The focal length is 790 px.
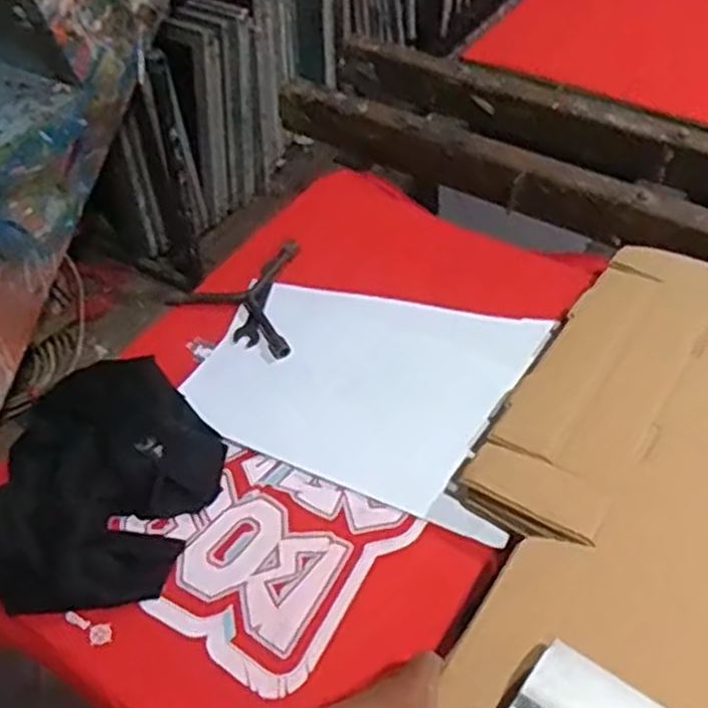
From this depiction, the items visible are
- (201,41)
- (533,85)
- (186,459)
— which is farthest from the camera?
(201,41)

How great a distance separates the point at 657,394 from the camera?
0.680m

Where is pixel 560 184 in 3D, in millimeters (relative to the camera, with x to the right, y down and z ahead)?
(227, -187, 892)

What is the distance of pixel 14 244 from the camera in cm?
139.8

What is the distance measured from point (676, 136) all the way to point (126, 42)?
1.009 metres

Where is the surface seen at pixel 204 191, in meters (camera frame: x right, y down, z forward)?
(-0.398, -0.430, 2.075)

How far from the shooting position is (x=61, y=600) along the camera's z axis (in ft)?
1.938

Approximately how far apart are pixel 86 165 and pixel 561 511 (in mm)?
1195

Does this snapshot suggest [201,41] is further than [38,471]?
Yes

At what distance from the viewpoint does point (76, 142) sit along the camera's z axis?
4.709ft

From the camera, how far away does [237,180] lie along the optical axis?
2124 mm

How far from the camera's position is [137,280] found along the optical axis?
2.033 meters

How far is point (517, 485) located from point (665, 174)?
1.652 ft

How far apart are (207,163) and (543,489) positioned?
5.350 feet

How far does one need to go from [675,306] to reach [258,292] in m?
0.403

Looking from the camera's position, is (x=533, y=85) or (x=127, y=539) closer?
(x=127, y=539)

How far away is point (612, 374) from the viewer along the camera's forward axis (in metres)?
0.699

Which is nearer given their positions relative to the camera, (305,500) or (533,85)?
(305,500)

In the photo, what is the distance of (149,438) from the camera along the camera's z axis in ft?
2.119

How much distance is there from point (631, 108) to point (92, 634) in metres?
0.854

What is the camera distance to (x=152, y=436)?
2.126 ft

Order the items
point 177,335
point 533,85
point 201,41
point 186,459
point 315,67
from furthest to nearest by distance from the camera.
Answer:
point 315,67
point 201,41
point 533,85
point 177,335
point 186,459

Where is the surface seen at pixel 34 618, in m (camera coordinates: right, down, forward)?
(-0.242, 0.201, 0.582)
